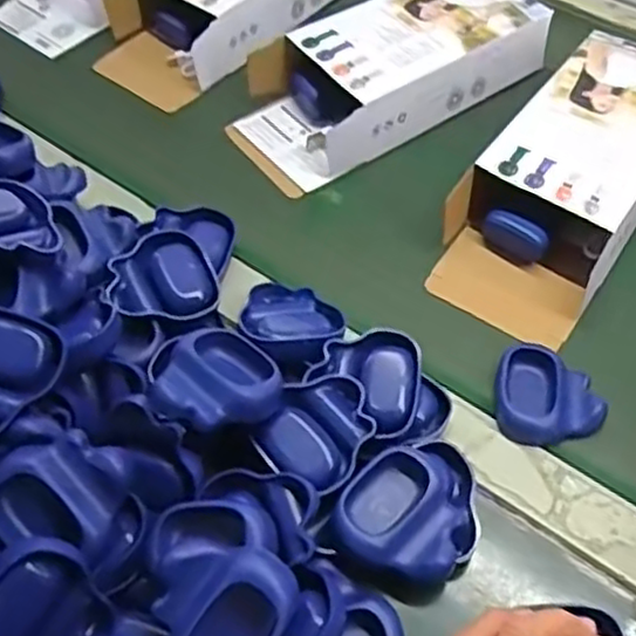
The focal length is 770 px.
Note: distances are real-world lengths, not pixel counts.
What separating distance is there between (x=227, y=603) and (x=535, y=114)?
0.357 m

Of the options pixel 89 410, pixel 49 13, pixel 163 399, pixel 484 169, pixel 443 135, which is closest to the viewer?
pixel 163 399

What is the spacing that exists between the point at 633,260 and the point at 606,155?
0.241 ft

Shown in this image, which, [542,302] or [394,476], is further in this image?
[542,302]

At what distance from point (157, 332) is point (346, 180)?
0.185 m

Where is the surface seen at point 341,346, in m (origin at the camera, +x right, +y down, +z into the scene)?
(0.013, 0.016, 0.434)

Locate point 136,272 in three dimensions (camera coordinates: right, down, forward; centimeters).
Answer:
(-10.6, -2.7, 45.2)

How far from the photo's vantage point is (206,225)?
0.499 meters

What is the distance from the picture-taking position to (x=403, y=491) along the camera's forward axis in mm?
394

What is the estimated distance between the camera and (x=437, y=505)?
1.259 feet

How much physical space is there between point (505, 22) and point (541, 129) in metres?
0.116

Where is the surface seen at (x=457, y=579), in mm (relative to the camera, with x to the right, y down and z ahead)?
(72, 134, 400)

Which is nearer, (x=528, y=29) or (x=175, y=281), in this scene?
(x=175, y=281)

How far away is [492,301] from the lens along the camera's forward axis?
0.493m

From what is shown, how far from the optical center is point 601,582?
1.270 ft

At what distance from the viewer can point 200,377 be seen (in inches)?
15.42

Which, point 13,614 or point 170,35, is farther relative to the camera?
point 170,35

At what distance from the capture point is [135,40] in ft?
1.991

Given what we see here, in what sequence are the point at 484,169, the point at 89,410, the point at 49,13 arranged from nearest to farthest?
1. the point at 89,410
2. the point at 484,169
3. the point at 49,13

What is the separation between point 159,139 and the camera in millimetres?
573

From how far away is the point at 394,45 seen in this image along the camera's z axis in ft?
1.801

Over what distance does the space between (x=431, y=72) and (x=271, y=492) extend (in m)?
0.319

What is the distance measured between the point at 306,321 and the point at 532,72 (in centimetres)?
30.0
